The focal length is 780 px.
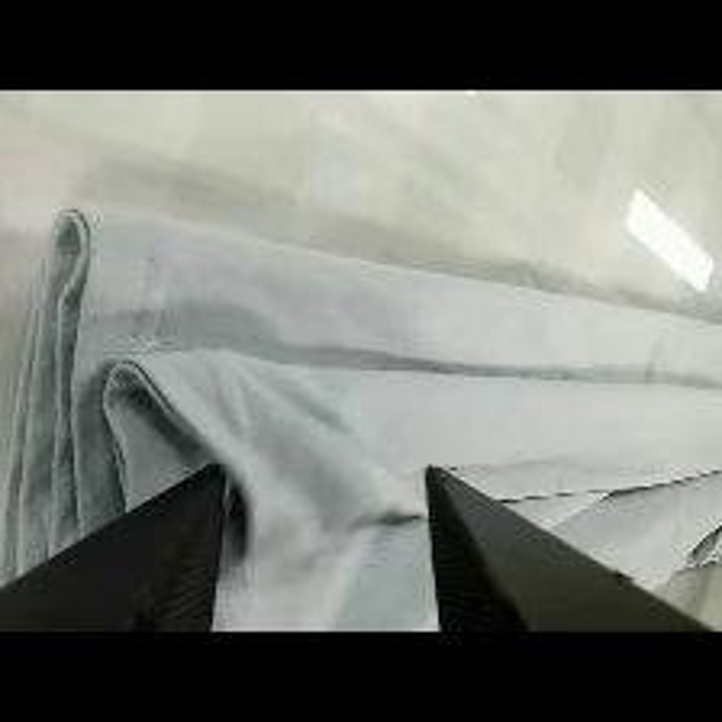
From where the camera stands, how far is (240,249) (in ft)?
0.661

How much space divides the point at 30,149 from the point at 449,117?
0.145 meters

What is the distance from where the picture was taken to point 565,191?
0.319 metres

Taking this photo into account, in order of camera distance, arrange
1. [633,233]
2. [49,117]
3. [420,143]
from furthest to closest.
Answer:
[633,233] > [420,143] > [49,117]

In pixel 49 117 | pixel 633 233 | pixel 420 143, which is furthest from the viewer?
pixel 633 233

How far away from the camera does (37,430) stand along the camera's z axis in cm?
17.2

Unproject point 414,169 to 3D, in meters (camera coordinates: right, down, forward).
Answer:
(0.026, -0.067, 0.254)

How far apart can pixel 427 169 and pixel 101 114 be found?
0.382ft

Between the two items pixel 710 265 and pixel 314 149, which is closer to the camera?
pixel 314 149

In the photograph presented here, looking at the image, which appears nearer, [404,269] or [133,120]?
[133,120]

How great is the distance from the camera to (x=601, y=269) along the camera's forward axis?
351mm

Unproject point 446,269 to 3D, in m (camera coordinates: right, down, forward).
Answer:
(0.039, -0.037, 0.275)

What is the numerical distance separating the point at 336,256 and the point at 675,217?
24.4 centimetres

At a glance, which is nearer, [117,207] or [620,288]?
[117,207]

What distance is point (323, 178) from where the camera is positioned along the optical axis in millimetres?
228

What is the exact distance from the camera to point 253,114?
20.7cm

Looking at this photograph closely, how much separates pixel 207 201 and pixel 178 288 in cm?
2.7

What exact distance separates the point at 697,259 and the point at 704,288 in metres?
0.022

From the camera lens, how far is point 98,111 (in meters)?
0.178

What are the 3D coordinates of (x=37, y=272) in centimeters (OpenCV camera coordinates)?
(-6.8, -2.3, 17.6)

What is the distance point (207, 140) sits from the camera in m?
0.199

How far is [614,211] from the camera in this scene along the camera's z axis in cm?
34.9

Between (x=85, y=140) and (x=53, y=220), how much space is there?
0.020 m
